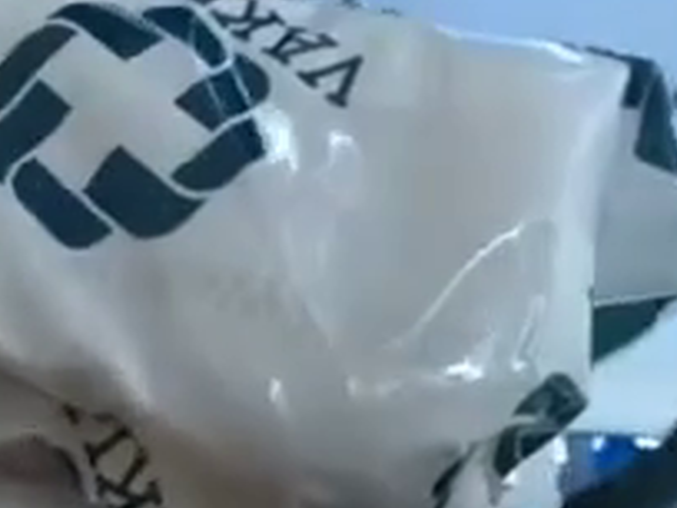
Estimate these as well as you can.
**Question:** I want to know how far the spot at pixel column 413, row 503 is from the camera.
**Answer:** Somewhere near 8.3 cm.

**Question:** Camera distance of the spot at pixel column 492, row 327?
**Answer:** 8.7 cm from the camera.

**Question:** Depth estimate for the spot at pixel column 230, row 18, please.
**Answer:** Maybe 9.6 cm.

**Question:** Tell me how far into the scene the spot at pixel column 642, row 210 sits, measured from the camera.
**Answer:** It's 10.4 cm away.

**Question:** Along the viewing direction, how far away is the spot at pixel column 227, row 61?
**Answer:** 9.2 cm from the camera.

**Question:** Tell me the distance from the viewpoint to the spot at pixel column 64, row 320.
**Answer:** Estimated at 7.9 cm.

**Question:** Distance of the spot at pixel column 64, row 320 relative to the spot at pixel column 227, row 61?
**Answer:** roughly 2.7 cm

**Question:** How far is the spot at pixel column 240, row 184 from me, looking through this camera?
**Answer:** Approximately 8.5 cm.

